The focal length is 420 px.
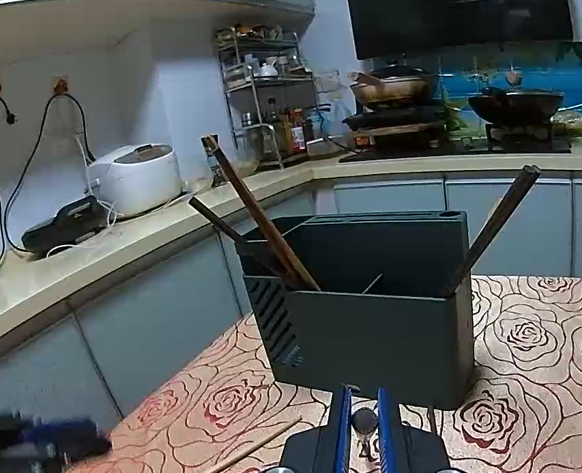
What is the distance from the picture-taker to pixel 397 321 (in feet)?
1.078

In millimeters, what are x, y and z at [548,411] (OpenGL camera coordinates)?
(218, -146, -288)

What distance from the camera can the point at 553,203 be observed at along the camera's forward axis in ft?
3.152

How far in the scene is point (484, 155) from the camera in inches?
42.28

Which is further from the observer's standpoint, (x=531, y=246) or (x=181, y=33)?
(x=181, y=33)

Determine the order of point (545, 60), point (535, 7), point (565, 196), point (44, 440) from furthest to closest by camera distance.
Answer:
point (545, 60), point (535, 7), point (565, 196), point (44, 440)

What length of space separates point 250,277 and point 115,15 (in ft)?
3.897

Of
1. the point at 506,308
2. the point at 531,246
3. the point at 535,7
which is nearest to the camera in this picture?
the point at 506,308

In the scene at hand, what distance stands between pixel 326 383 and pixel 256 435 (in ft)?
0.296

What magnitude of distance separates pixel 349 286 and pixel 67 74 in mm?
1455

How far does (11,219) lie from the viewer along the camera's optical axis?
1.187 meters

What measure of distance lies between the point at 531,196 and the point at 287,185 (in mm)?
702

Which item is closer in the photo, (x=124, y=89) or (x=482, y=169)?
(x=482, y=169)

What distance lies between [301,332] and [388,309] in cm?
10.2

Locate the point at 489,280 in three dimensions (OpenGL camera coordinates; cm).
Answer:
(28.4, -5.9, -55.5)

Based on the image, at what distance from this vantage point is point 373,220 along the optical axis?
0.369m

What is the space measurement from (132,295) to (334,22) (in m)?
1.485

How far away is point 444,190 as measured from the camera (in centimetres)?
113.9

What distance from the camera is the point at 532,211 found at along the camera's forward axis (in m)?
1.001

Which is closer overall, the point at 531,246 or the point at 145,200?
the point at 531,246

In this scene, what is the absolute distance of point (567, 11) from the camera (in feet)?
3.560

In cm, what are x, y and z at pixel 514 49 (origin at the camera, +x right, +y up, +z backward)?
(80.6, 75.4, -133.6)

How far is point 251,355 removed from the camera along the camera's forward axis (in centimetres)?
51.3
